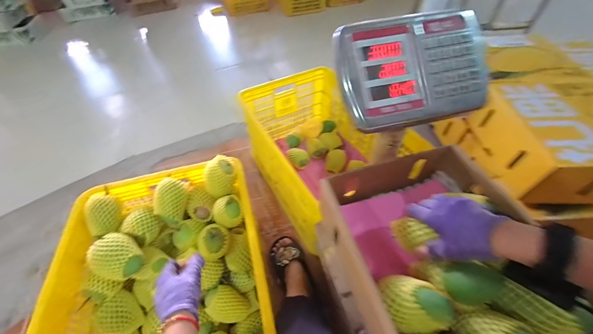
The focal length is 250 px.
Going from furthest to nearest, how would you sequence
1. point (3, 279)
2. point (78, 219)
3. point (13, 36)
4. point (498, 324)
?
1. point (13, 36)
2. point (3, 279)
3. point (78, 219)
4. point (498, 324)

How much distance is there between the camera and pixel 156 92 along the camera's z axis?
6.749ft

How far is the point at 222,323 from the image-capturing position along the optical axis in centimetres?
62.8

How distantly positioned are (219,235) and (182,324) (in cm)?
29.4

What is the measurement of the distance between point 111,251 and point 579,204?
0.996m

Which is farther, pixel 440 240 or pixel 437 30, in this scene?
pixel 437 30

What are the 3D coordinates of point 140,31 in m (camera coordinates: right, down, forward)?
(-1.424, -1.235, 2.302)

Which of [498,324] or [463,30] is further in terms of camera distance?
[463,30]

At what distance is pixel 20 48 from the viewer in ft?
6.166

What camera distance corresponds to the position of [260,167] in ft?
3.470

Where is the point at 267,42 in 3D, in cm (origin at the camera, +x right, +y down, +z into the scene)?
(-27.8, -119.3, 242.1)

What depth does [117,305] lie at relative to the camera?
1.866ft

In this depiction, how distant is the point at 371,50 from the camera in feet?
1.275

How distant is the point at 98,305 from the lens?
568 mm

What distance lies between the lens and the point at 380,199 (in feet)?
1.704

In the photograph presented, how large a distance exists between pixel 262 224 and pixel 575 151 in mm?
814

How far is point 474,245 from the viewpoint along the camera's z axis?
31.4 cm

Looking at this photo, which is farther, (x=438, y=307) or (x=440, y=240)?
(x=440, y=240)

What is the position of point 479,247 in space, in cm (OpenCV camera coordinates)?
(22.5, 9.8, 30.9)

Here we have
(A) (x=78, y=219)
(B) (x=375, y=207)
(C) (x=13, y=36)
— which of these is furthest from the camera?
(C) (x=13, y=36)

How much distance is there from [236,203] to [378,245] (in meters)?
0.353

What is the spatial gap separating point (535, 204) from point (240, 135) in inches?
40.00

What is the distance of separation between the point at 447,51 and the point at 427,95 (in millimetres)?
75
